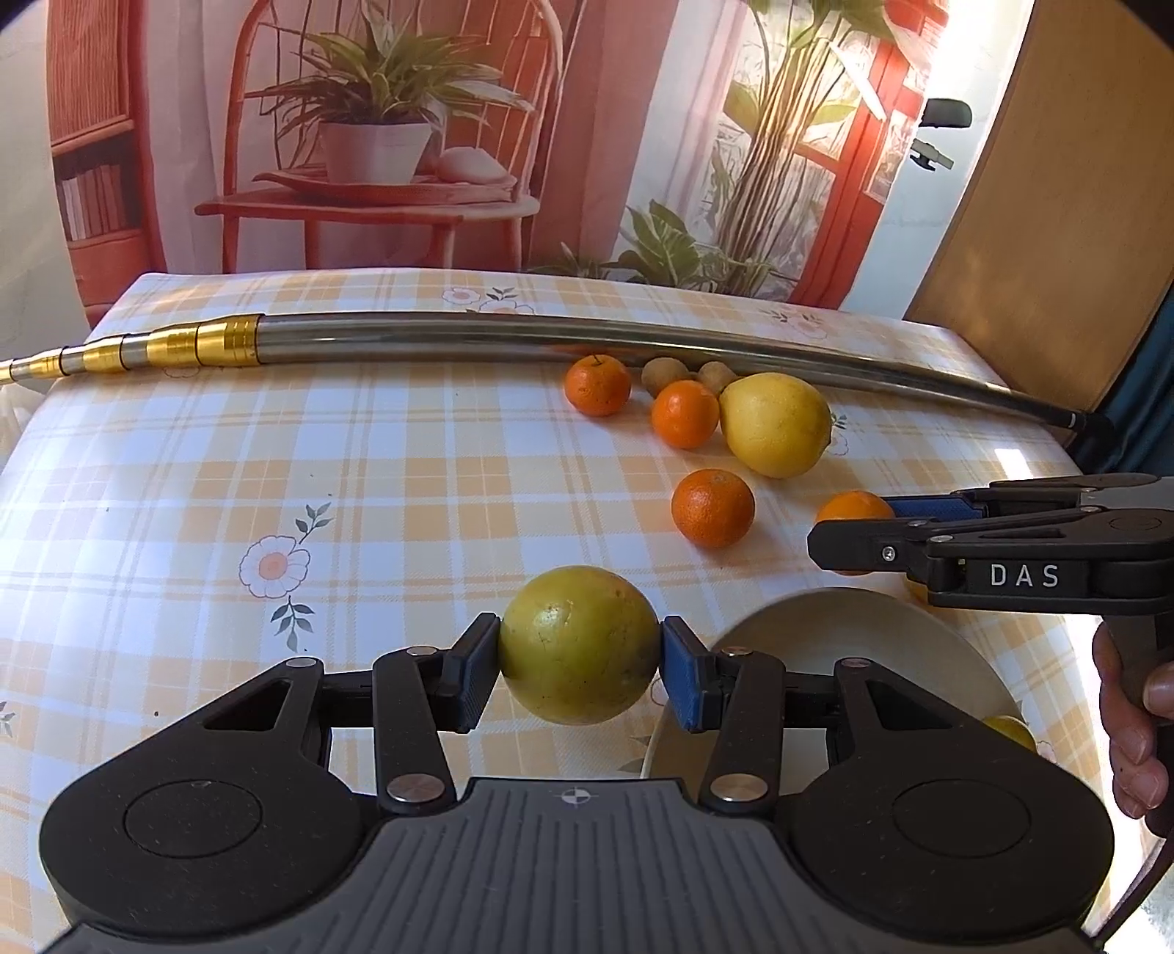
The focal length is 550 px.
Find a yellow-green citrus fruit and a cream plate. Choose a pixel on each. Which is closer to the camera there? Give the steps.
Yellow-green citrus fruit: at (578, 644), depth ≈ 12.6 cm
Cream plate: at (830, 632), depth ≈ 20.8 cm
Comparison: 12.6 < 20.8
Answer: yellow-green citrus fruit
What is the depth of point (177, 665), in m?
0.16
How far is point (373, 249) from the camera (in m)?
0.63
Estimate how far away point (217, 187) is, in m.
0.51
